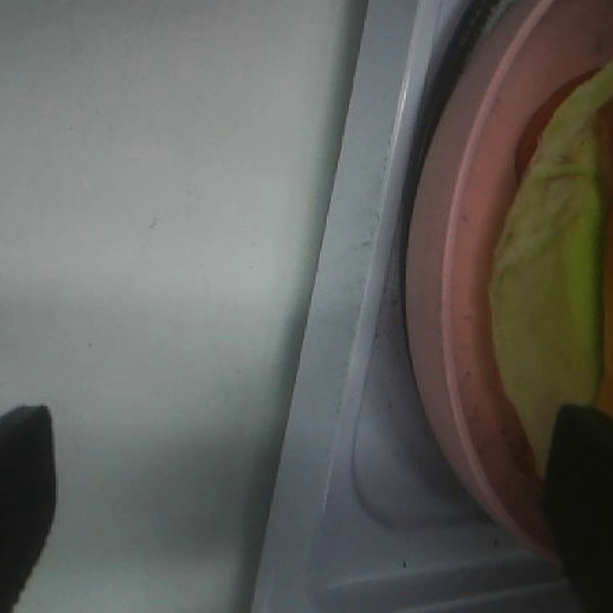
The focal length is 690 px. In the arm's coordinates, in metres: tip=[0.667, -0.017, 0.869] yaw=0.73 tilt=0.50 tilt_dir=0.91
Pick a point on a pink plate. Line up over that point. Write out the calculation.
Pink plate: at (565, 28)
Going straight down, the gripper lands at: (115, 278)
Gap right in the picture ≈ 0.139 m
Gap up in the picture ≈ 0.079 m
Picture right, in the arm's axes = (cos(yaw), sin(yaw)) = (cos(0.73), sin(0.73)) = (0.745, 0.667)
Picture up, in the arm's axes = (-sin(yaw), cos(yaw)) = (-0.667, 0.745)
Move = gap right × picture right + gap up × picture up = 0.139 × (0.745, 0.667) + 0.079 × (-0.667, 0.745) = (0.051, 0.152) m
Target = tip + move = (0.667, -0.017) + (0.051, 0.152) = (0.718, 0.135) m
Distance to move = √(0.051² + 0.152²) = 0.160 m
Lined up before moving (within 0.02 m)? 0.160 ≥ 0.02, so no
